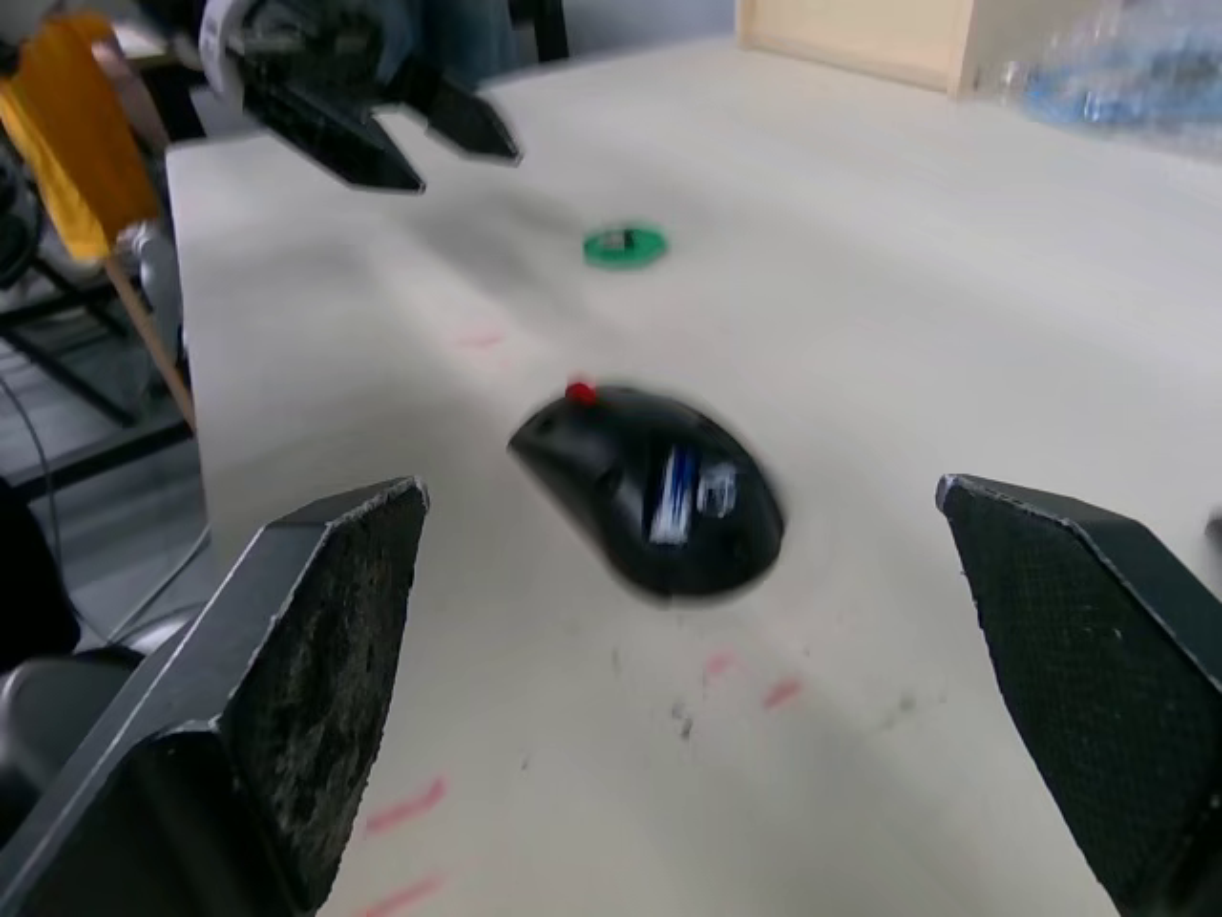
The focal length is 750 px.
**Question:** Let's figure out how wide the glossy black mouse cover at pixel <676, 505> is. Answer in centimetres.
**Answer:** About 5.8 centimetres across.

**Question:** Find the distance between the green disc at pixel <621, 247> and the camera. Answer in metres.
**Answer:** It's about 0.417 metres away.

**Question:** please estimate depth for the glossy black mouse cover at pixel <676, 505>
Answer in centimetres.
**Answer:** It's roughly 22.7 centimetres from the lens.

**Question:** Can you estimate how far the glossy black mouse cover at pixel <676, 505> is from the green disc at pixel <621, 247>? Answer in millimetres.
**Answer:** About 230 millimetres.

